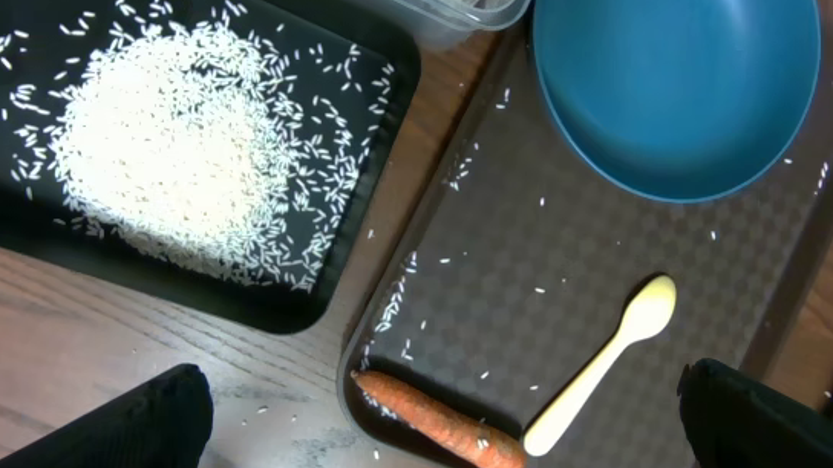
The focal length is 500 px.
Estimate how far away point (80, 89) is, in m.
0.282
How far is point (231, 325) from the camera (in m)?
0.309
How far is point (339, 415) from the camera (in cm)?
32.5
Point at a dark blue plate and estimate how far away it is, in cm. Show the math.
Location: (677, 16)
Endpoints: (538, 69), (818, 69)
Apparent size = 818 - 538 = 280 px
Actual size ≈ 18.4 cm
Distance = focal length × actual size / apparent size = 500 × 18.4 / 280 = 32.9 cm
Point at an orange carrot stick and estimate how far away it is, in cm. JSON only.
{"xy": [470, 439], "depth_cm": 32.3}
